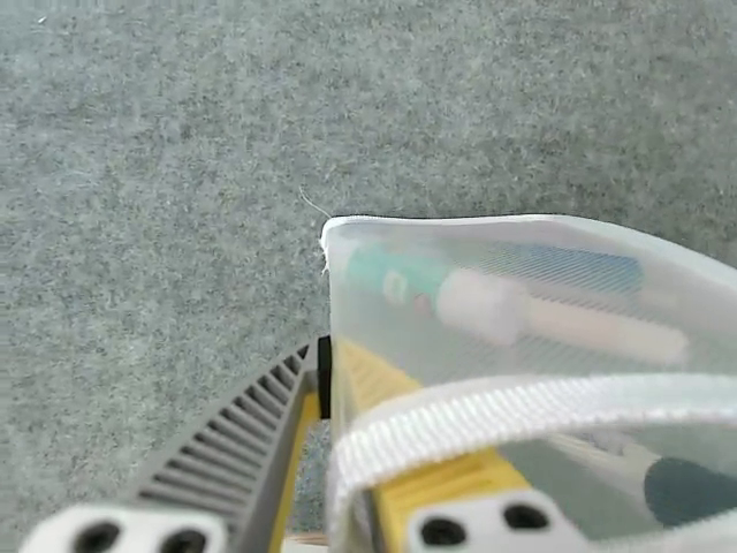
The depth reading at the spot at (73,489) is 10.3 inches.
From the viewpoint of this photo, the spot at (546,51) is 11.6 inches away.
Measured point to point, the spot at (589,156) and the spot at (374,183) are 4.8 inches apart.
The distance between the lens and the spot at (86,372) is 10.4 inches.
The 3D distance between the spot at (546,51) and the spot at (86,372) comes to 11.8 inches.
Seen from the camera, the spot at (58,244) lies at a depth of 10.5 inches.
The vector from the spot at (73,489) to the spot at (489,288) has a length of 8.9 inches.
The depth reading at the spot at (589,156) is 11.5 inches.
